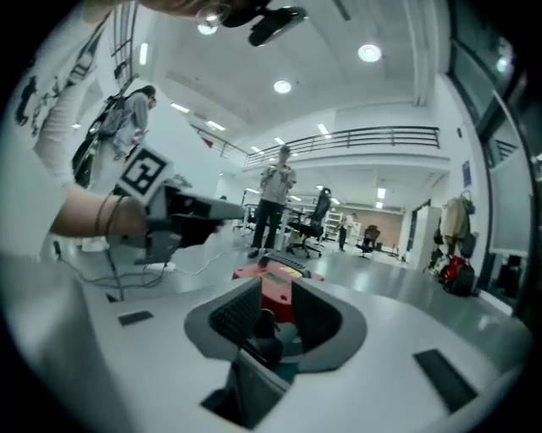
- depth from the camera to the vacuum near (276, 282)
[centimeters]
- 25.6 cm
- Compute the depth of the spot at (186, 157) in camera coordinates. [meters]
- 3.153 m
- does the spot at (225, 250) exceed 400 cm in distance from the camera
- No
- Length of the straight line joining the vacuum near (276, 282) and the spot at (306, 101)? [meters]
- 6.327 m
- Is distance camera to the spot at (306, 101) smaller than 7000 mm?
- Yes
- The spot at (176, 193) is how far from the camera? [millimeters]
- 139 mm
